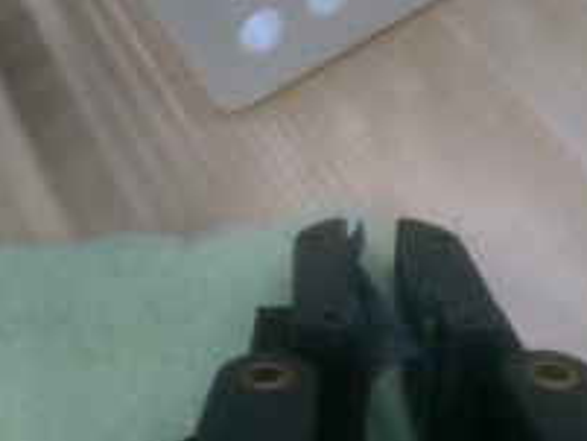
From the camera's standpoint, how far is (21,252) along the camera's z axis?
10.1 centimetres

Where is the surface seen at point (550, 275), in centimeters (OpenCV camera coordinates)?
(4.7, 1.0, 11.4)

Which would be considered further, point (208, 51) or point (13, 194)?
point (13, 194)

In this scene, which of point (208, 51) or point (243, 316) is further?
point (208, 51)

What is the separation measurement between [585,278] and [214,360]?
6.9cm

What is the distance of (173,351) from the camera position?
8.8 cm

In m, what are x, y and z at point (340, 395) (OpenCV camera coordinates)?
(0.005, 0.020, 0.072)

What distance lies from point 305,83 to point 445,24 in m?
0.034

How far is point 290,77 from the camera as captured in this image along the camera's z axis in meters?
0.138

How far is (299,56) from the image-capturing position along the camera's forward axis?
5.22 inches

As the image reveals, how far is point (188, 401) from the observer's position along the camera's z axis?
0.085 m

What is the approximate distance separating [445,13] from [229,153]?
0.058 meters

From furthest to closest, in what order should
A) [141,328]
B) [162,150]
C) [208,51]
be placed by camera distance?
1. [162,150]
2. [208,51]
3. [141,328]

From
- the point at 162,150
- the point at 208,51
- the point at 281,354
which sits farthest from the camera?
the point at 162,150

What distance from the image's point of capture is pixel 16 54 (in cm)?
16.4

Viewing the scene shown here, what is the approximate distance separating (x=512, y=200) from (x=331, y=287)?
57 millimetres

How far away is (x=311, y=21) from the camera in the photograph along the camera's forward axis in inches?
4.95

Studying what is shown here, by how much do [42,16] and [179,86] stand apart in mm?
49

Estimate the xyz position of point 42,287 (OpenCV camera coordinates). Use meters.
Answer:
(-0.038, 0.010, 0.096)

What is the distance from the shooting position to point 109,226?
5.36 inches

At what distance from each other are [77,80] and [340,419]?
4.58 inches

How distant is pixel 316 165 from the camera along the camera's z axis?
0.437 feet

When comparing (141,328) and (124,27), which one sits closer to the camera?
(141,328)
